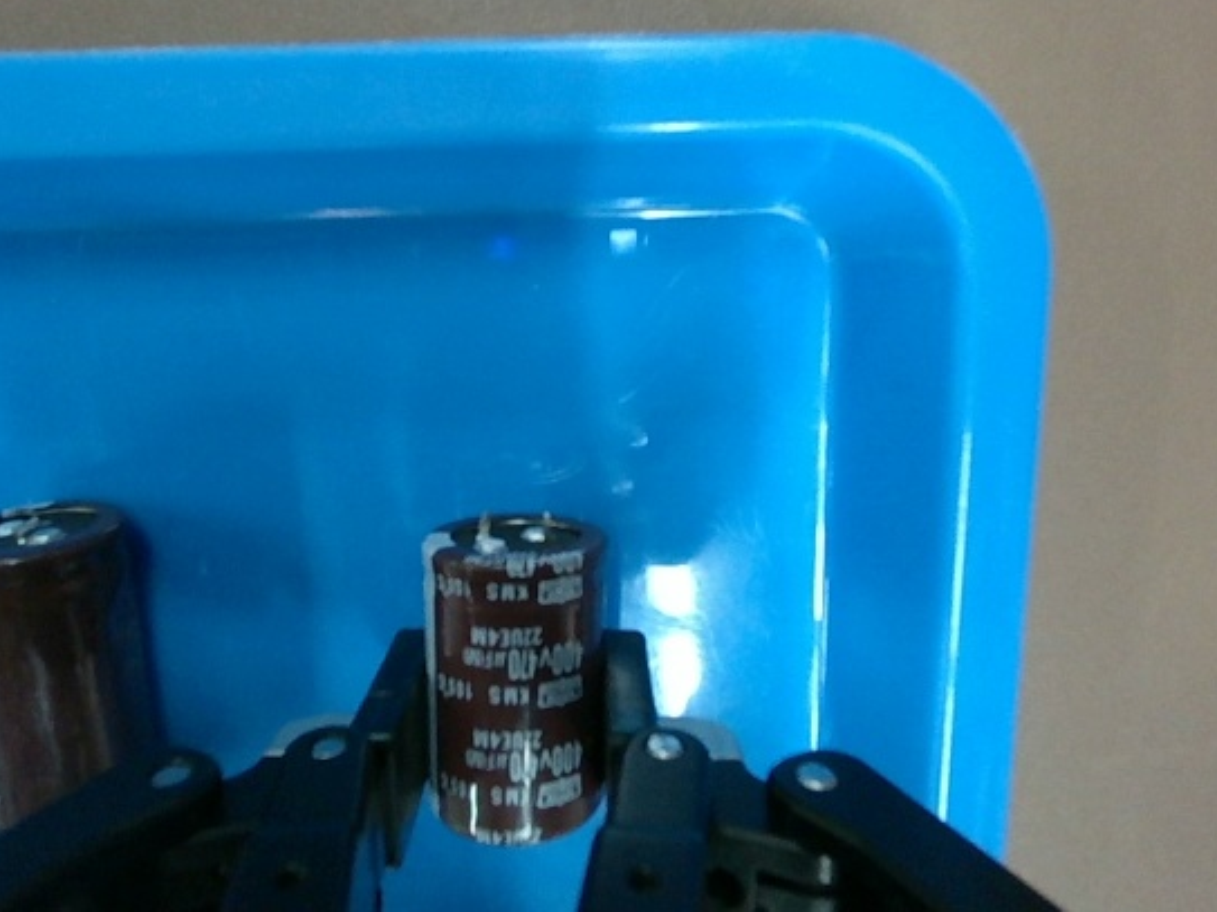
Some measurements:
* **physical length of the upright electrolytic capacitor:** 5 cm
* **the upright electrolytic capacitor real width:** 3 cm
* **lens-to-upright electrolytic capacitor distance:** 13 cm
